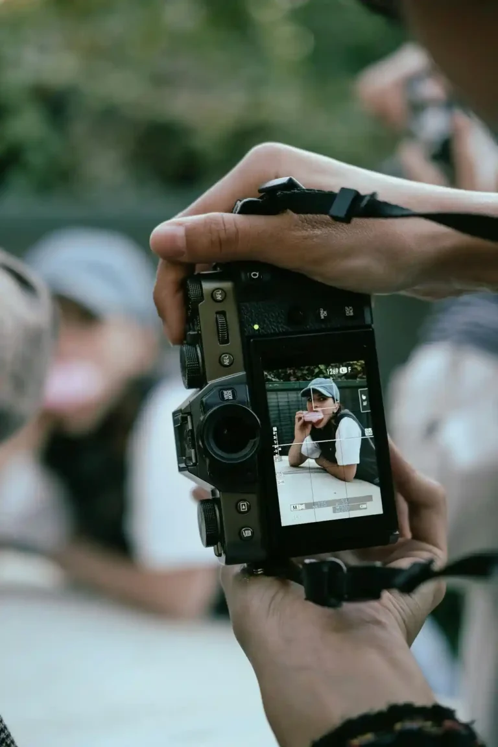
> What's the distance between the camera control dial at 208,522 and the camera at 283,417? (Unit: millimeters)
They're about 52mm apart.
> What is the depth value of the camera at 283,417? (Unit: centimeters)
Estimated at 49.1cm.
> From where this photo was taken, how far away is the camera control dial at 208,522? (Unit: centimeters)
That's 49.6cm.
